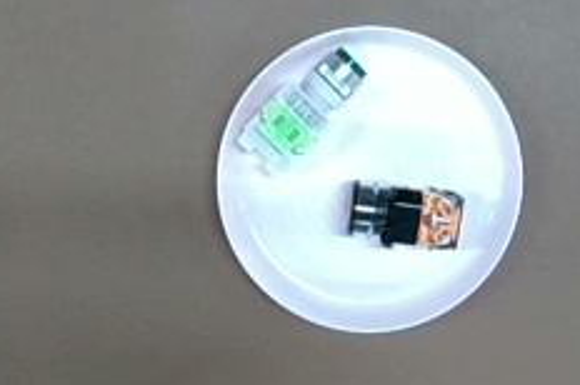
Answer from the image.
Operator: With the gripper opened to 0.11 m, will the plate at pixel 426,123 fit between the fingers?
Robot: No.
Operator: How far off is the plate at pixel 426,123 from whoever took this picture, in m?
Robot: 0.590 m.
